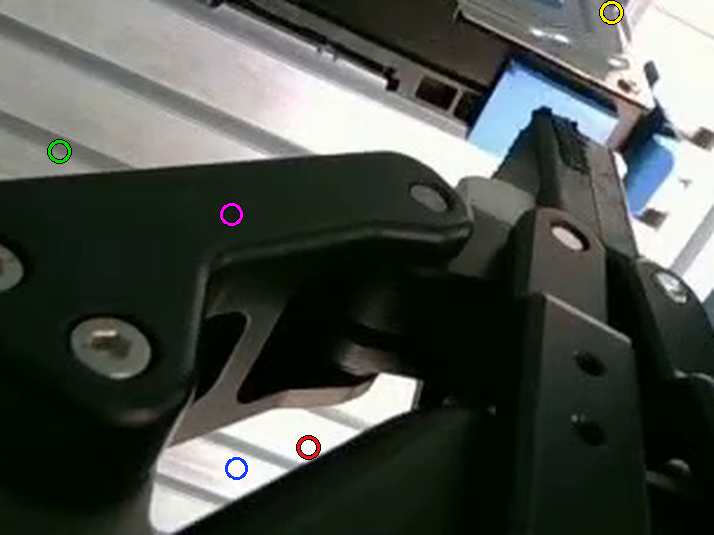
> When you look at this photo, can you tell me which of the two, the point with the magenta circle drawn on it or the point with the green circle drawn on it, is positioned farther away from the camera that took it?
point with the green circle drawn on it
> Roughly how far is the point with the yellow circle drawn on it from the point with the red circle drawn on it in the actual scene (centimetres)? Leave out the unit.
28.9
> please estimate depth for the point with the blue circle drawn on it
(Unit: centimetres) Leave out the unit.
47.6
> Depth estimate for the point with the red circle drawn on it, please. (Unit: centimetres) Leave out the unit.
46.1
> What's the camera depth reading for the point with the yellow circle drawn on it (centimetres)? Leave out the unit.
23.2
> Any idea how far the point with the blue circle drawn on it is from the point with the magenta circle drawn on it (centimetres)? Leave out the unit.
39.7
